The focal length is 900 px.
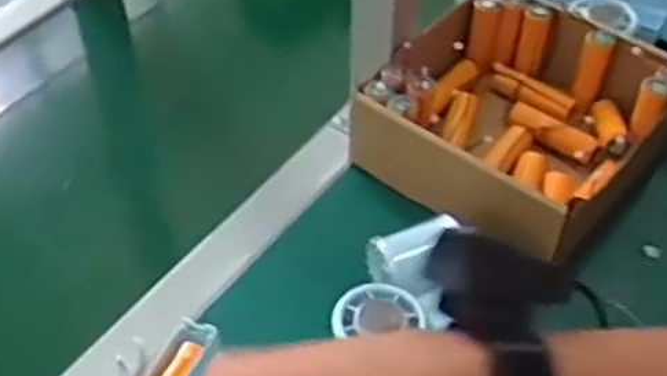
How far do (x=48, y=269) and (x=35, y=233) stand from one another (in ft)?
0.160

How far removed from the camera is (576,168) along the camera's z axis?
0.705 m

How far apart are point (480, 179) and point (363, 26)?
0.157 meters

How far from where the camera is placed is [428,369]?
380 mm

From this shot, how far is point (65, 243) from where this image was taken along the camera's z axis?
103.3 centimetres

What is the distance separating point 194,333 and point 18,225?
1.681 ft

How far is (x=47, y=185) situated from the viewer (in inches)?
39.21

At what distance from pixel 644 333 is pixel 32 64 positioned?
691mm

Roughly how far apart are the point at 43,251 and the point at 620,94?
0.654 meters

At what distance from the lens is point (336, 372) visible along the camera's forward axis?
1.224 feet

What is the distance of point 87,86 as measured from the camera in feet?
3.102

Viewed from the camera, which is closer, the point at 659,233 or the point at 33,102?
the point at 659,233

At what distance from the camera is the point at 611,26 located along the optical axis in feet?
2.482

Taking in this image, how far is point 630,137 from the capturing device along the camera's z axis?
0.680 m

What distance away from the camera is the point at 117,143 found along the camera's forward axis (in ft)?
3.255

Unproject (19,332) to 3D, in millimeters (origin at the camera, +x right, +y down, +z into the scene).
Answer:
(-369, 170, 1043)

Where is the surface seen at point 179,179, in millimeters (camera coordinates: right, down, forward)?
(-177, -10, 1029)

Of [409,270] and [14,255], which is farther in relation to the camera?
[14,255]

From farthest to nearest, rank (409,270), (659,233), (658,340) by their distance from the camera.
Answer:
(659,233) > (409,270) > (658,340)

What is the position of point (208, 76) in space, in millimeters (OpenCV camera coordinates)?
(-149, -133, 1073)

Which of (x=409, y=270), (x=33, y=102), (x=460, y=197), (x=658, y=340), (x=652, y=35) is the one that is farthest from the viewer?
(x=33, y=102)

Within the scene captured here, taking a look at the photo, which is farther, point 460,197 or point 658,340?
point 460,197

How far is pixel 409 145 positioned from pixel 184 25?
0.452 metres
